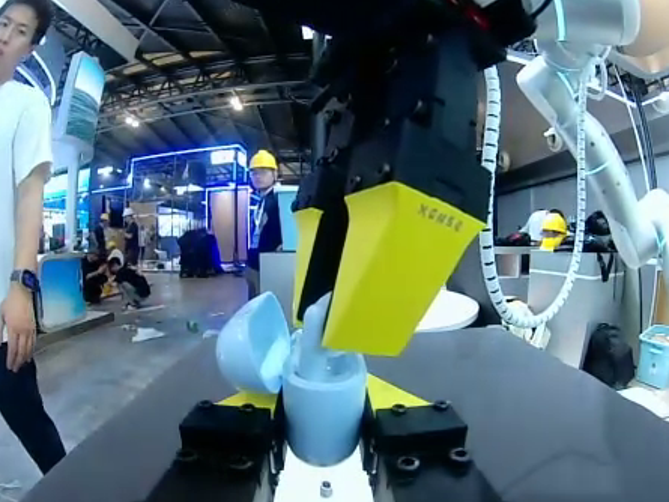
sensor-to-pale blue earbud case @ <323, 427> distance ... 7 centimetres.
camera range to pixel <166, 167> ... 557 centimetres.
depth reading for pixel <101, 151> ... 521 centimetres.
pixel <154, 127> z-depth ... 550 centimetres.
pixel <477, 39> distance from viewpoint ... 7 centimetres.
pixel <477, 39> ↔ pixel <154, 127> distance ... 710 centimetres.
